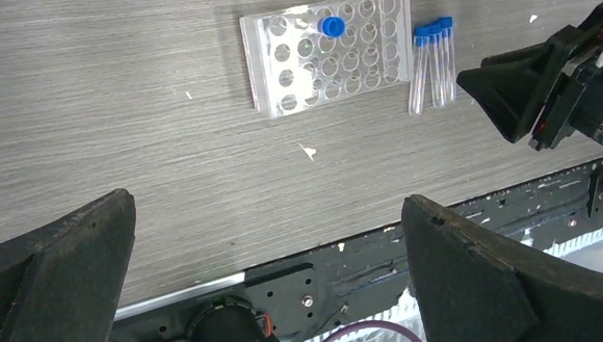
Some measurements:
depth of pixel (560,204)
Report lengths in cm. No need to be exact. 60
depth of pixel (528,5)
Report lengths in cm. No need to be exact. 46
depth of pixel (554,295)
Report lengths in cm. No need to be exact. 7
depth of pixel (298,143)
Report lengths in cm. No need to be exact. 40
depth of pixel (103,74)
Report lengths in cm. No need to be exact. 31
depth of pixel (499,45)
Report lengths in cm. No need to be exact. 46
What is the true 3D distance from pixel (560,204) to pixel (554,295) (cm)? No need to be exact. 60
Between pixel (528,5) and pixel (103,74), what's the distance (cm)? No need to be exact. 42
